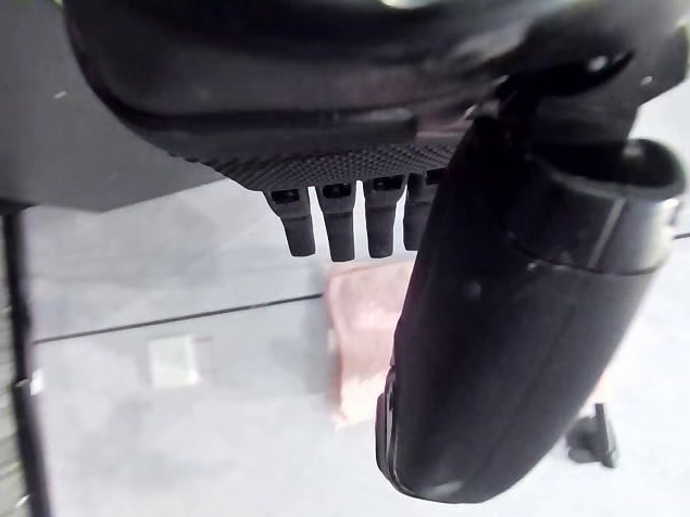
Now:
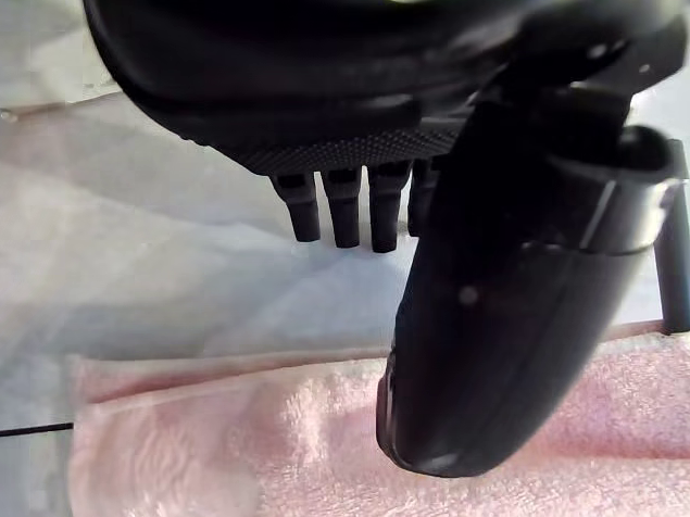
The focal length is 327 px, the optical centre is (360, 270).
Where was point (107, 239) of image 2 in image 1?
hidden
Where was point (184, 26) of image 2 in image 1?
on the gripper
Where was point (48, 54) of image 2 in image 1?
hidden
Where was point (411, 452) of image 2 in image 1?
on the gripper
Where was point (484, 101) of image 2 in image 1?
on the gripper
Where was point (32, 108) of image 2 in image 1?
hidden
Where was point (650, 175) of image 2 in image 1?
on the gripper
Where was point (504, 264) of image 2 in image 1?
on the gripper
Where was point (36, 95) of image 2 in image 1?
hidden
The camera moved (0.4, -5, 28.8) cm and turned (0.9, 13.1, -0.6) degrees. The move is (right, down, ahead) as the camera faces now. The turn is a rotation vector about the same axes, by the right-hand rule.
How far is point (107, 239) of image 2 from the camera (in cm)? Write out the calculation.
Same point in image 1: hidden, so can't triangulate
Depth: about 22.4 cm
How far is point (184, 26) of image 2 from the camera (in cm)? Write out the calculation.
Same point in image 1: it moves with the camera, so can't triangulate
Depth: about 4.2 cm
